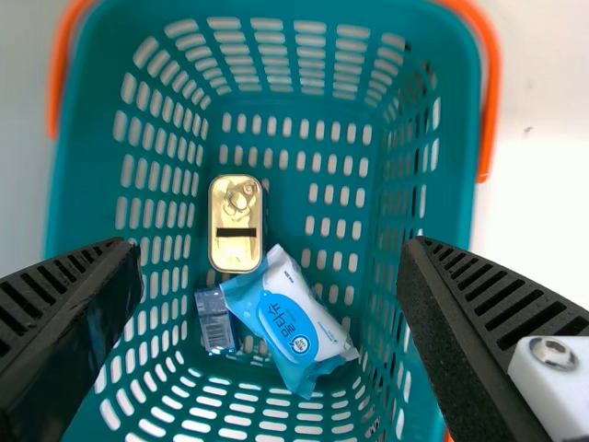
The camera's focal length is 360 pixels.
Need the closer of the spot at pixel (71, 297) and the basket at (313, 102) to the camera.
spot at pixel (71, 297)
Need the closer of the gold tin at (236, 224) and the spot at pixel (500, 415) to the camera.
spot at pixel (500, 415)
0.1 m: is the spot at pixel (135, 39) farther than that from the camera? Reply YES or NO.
YES
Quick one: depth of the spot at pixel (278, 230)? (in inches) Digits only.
16.5
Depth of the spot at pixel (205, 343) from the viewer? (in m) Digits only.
0.404
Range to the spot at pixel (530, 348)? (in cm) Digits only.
6.4
